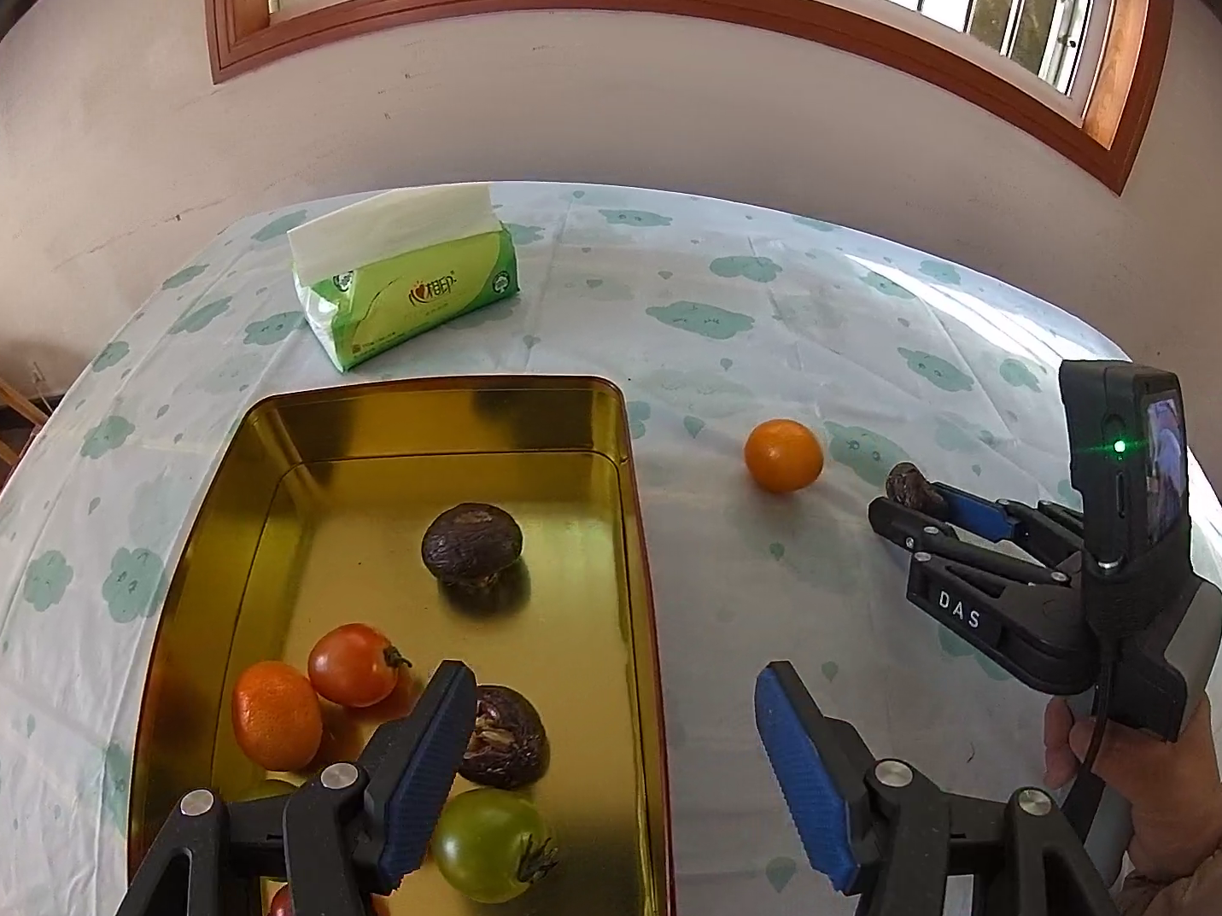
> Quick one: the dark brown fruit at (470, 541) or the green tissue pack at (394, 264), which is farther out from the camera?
the green tissue pack
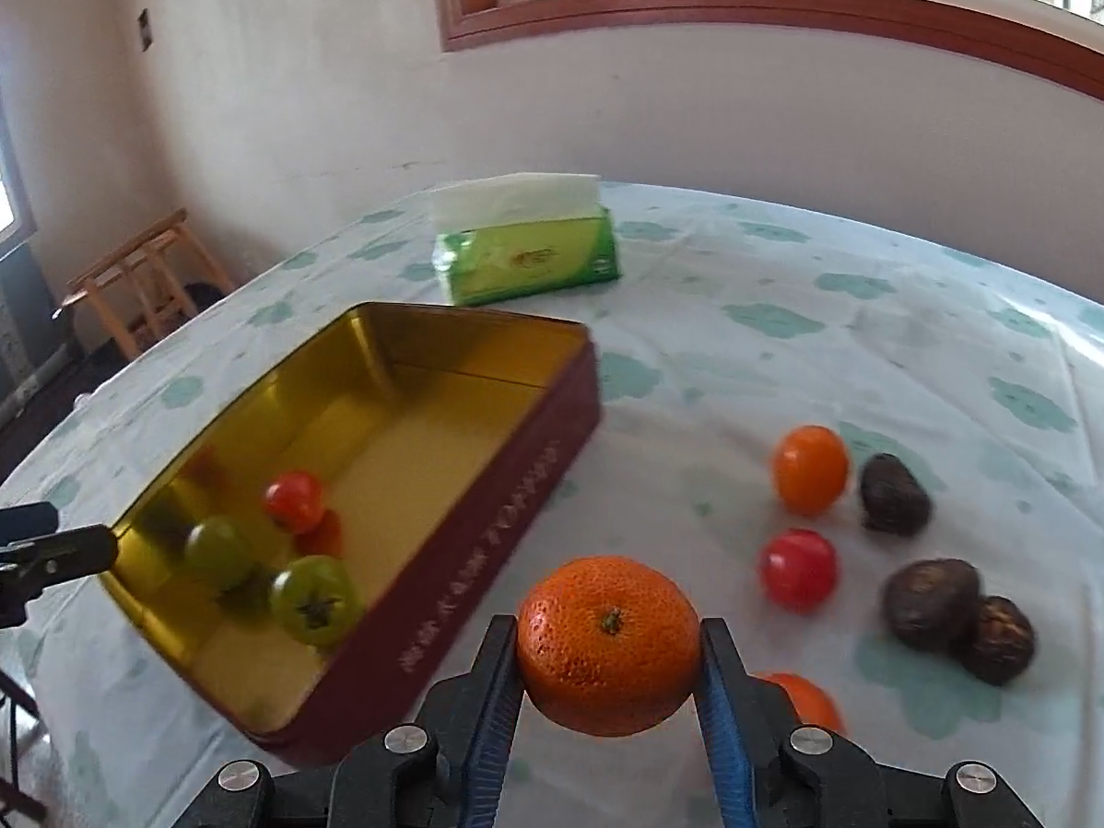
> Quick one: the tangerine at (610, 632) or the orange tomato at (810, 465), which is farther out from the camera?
the orange tomato
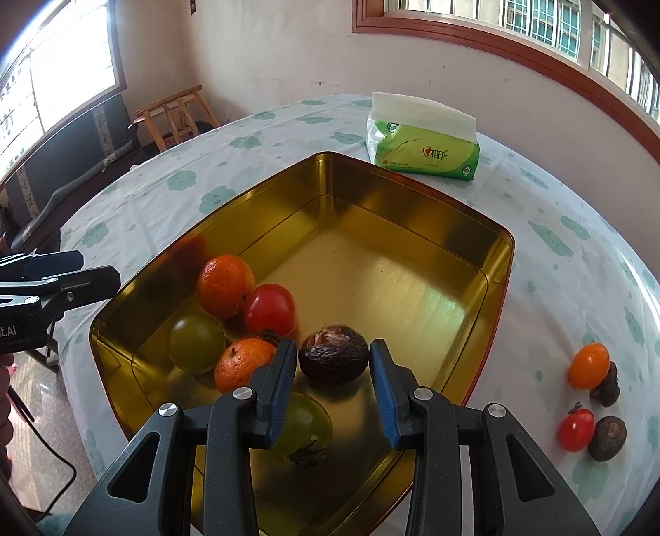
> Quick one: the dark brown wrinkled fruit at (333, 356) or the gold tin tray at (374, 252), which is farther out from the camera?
the gold tin tray
